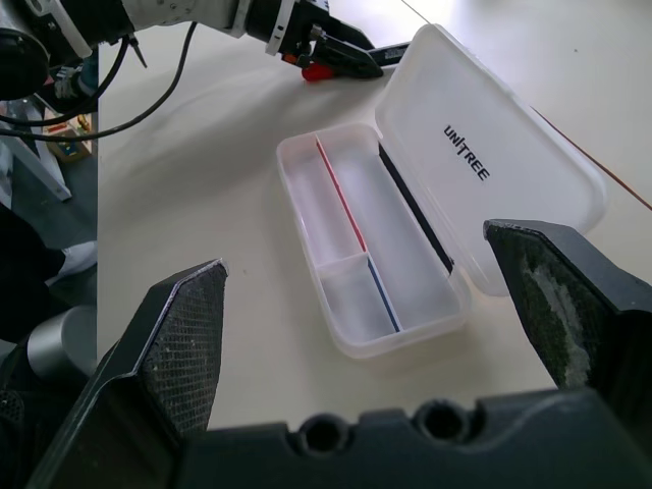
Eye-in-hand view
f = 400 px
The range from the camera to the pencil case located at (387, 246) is 28.7 cm.
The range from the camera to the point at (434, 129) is 28.1 cm.
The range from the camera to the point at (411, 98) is 30.5 cm.
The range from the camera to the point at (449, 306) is 25.5 cm.
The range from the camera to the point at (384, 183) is 32.4 cm.
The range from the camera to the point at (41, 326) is 34.1 cm.
